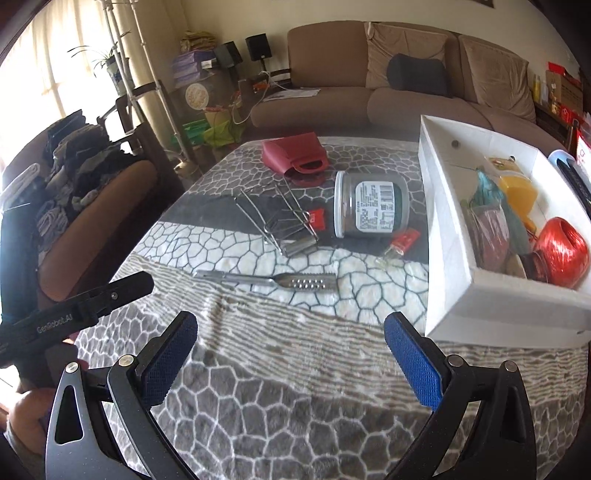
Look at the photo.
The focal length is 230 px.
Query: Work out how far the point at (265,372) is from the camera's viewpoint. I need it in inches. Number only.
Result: 7.8
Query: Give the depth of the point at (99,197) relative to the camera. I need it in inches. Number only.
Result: 24.6
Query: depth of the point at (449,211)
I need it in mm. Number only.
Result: 166
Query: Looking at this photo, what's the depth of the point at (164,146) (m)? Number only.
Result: 1.356
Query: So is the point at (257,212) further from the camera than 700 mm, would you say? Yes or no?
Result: no
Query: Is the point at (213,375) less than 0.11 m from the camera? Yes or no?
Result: no
